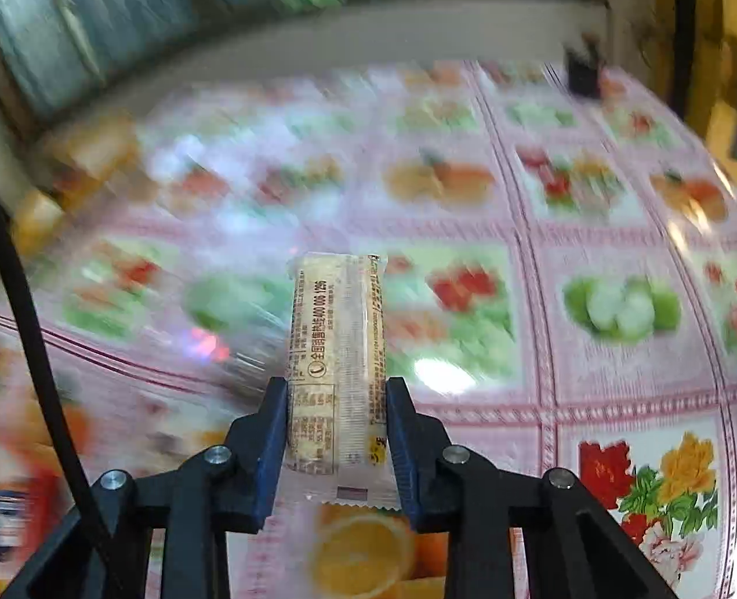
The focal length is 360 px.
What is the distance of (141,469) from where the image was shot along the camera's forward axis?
0.514 ft

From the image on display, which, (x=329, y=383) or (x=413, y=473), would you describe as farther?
(x=329, y=383)

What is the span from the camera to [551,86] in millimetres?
355

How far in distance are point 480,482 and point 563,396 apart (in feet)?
0.341

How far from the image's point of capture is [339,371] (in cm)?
12.3

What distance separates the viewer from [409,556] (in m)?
0.120

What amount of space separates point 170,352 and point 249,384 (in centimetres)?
7.8

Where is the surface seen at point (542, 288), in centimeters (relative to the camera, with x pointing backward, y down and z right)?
(-18.8, -0.6, 10.0)

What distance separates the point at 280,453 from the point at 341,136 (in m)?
0.317

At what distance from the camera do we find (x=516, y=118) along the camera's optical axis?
310mm

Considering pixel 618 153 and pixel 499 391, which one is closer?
pixel 499 391

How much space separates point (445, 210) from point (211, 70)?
3.888ft

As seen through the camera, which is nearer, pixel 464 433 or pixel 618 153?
pixel 464 433

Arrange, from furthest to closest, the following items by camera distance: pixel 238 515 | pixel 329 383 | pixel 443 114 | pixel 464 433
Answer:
pixel 443 114
pixel 464 433
pixel 329 383
pixel 238 515

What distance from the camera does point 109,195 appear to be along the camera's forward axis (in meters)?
0.271

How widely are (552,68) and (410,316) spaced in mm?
467

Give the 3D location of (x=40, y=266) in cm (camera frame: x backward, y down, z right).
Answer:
(-25.1, -3.3, -33.4)

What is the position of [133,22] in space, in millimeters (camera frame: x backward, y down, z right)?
(-911, -1183, -957)

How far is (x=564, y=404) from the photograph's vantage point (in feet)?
0.483

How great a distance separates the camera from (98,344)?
201 mm

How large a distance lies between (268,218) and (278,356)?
0.130 meters

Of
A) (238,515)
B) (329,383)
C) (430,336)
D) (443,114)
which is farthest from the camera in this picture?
(443,114)

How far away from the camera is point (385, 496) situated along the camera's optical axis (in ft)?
0.379
